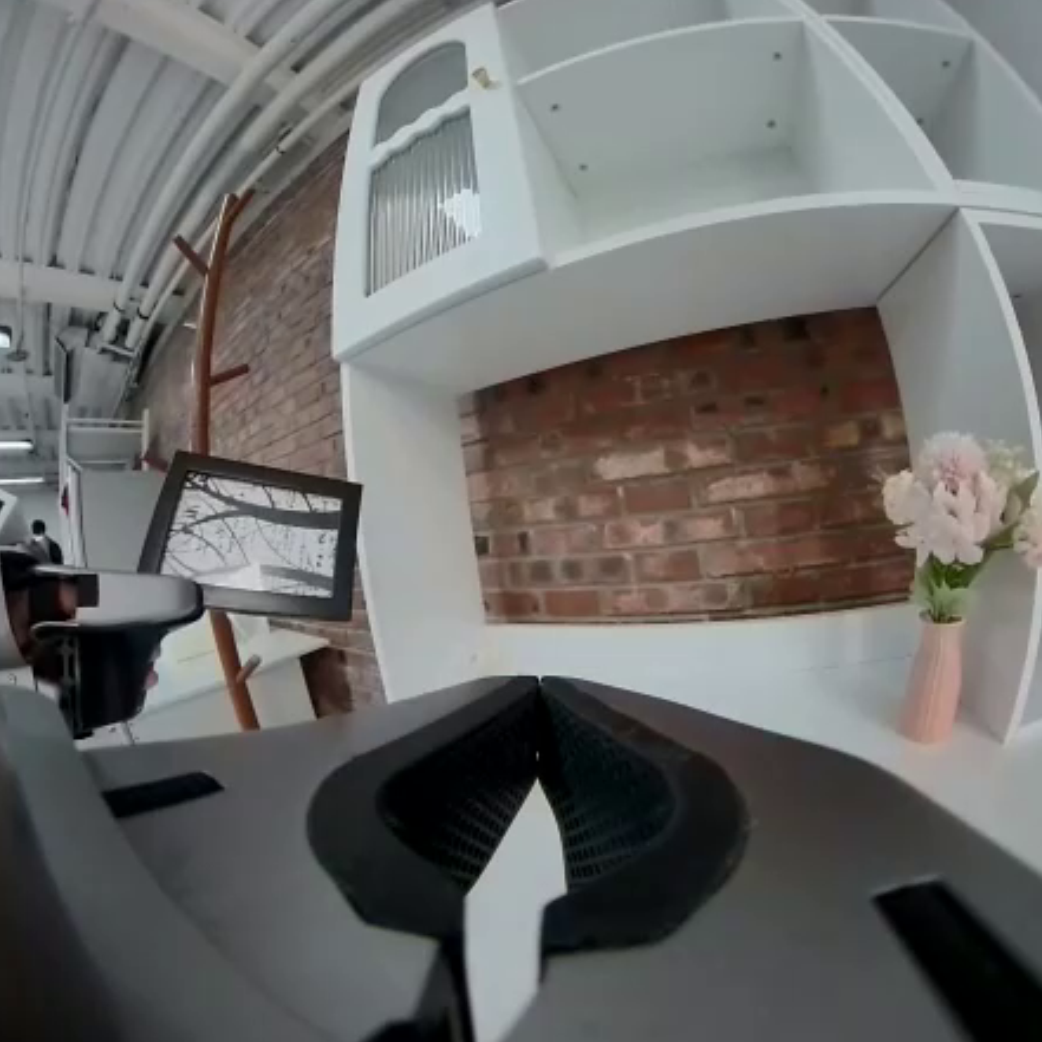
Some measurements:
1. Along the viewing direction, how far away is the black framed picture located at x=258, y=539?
226 mm
